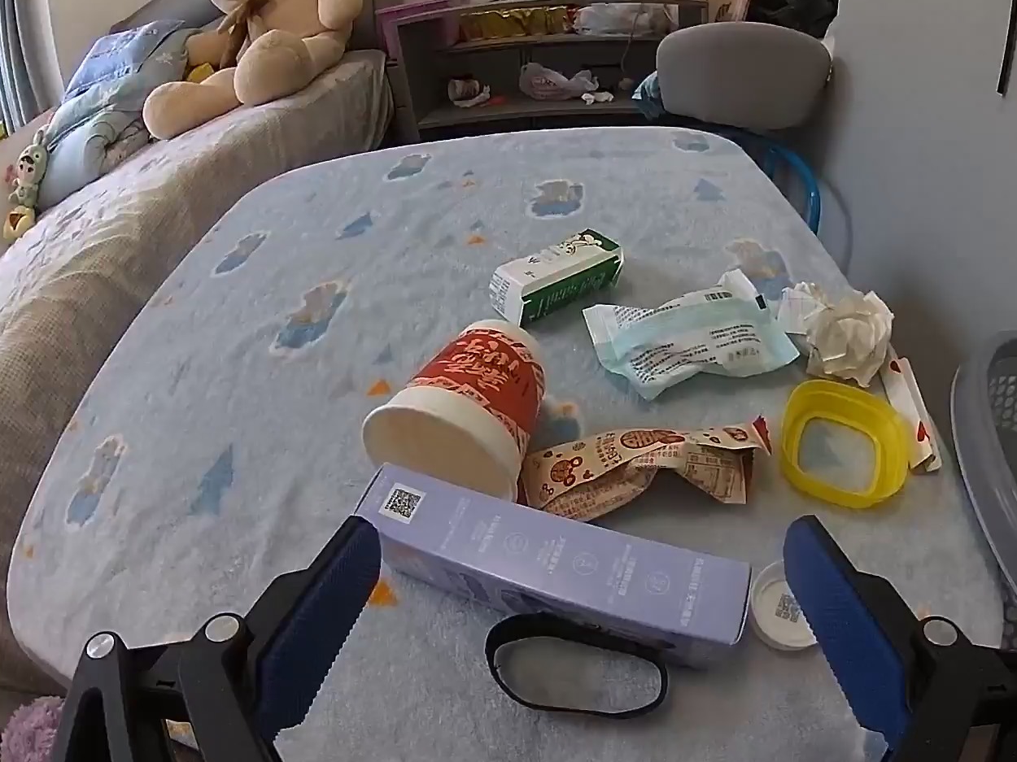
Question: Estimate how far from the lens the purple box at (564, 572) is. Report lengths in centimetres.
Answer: 16.3

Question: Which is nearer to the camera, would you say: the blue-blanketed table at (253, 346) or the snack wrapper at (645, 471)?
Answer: snack wrapper

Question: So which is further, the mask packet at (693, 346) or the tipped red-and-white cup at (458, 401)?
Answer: mask packet

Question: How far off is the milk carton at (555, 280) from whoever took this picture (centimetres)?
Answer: 30.4

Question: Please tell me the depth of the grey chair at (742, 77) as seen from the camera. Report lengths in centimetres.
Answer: 76.6

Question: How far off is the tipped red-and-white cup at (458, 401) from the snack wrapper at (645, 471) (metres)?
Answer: 0.084

